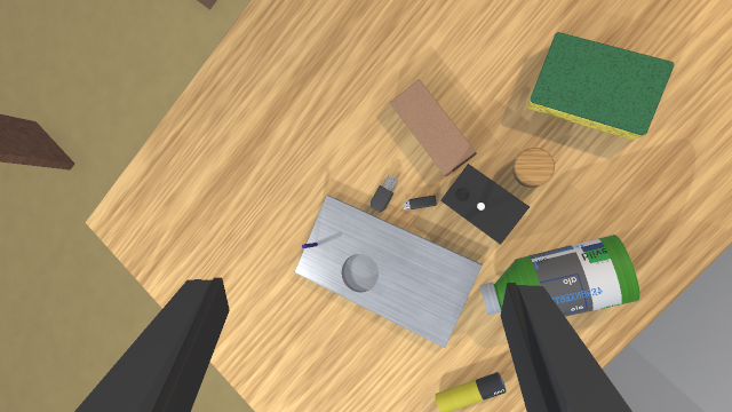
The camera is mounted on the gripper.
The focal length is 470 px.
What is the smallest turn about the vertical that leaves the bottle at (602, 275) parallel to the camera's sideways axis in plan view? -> 16°
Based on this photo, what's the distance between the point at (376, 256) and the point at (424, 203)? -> 8 cm
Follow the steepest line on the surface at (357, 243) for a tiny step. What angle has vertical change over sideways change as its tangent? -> 0°
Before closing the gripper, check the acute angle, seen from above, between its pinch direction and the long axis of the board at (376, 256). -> 23°
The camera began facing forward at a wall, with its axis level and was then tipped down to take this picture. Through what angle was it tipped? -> 75°
